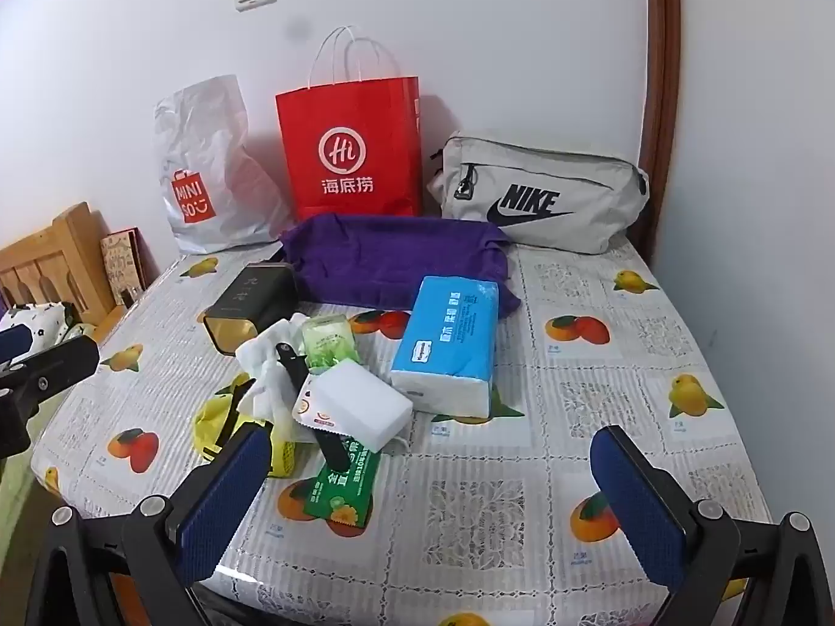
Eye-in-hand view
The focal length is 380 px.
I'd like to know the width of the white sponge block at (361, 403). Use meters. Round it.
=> Around 0.06 meters, I'd say.
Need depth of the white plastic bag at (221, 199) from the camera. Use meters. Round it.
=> Roughly 0.55 meters from the viewpoint.
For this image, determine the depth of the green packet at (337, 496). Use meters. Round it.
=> 0.28 meters, roughly.
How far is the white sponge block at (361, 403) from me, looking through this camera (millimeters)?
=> About 307 millimeters from the camera.
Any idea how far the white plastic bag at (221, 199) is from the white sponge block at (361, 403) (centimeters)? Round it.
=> They're about 48 centimeters apart.
